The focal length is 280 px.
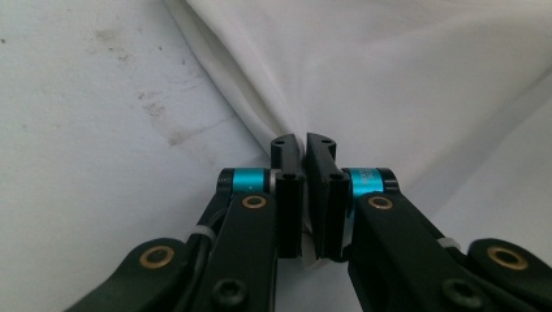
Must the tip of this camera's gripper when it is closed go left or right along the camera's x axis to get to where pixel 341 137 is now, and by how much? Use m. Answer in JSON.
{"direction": "right", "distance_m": 0.018}

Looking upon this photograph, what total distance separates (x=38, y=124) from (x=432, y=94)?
0.187 meters

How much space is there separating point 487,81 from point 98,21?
22.2 centimetres

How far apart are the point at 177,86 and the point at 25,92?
58mm

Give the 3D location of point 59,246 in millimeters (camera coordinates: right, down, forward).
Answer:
(-69, 29, 89)

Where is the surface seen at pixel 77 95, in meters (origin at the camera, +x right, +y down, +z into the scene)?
(-0.083, -0.025, 0.116)

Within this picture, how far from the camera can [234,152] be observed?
11.8 centimetres

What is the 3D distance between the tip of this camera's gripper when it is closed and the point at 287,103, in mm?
31

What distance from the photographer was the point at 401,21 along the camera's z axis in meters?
0.181

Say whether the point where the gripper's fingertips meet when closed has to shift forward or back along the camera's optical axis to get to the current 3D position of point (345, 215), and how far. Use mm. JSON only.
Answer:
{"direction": "back", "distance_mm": 32}

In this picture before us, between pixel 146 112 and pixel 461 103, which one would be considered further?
pixel 461 103

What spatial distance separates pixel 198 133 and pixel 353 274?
8.0 centimetres

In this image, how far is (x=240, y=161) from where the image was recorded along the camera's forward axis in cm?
11.6

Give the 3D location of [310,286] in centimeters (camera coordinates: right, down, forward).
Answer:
(1.2, 4.5, 9.8)

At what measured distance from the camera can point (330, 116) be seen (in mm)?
126

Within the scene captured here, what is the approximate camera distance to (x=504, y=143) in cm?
15.3

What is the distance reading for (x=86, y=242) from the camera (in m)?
0.091

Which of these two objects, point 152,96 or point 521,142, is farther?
point 521,142

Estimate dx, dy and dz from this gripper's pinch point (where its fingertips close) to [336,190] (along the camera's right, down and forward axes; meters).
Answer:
(0.007, 0.002, -0.035)

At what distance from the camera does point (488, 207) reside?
0.130 meters

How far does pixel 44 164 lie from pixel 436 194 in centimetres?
15.9

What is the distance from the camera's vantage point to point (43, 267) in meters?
0.085

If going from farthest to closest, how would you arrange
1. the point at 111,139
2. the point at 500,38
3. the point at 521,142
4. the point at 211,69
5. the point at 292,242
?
the point at 500,38
the point at 521,142
the point at 211,69
the point at 111,139
the point at 292,242

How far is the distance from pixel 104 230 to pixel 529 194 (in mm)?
187

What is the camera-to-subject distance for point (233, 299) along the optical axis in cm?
4.6

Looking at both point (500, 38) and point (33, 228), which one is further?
point (500, 38)

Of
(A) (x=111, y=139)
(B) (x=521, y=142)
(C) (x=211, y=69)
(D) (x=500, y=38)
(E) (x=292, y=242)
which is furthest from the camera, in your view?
(D) (x=500, y=38)
